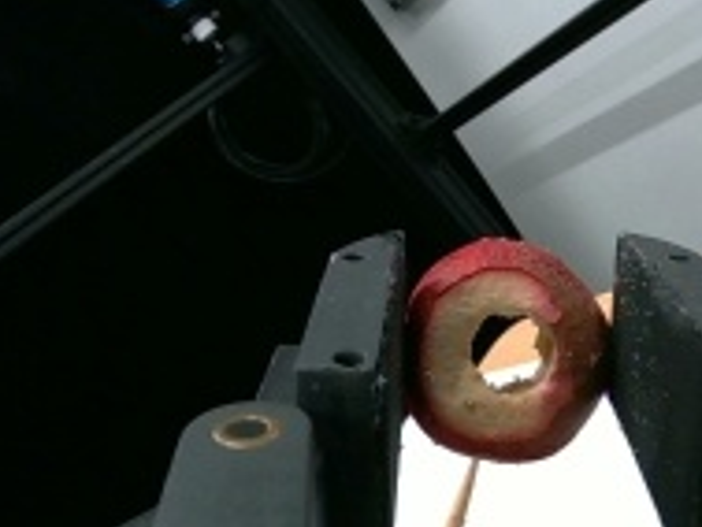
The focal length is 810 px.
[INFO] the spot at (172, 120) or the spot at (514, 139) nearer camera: the spot at (172, 120)
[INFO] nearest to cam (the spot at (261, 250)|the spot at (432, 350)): the spot at (432, 350)
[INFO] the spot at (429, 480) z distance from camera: 0.52 m
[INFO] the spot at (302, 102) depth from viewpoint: 1.67 m
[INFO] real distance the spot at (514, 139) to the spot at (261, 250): 0.65 m
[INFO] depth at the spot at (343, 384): 0.08 m
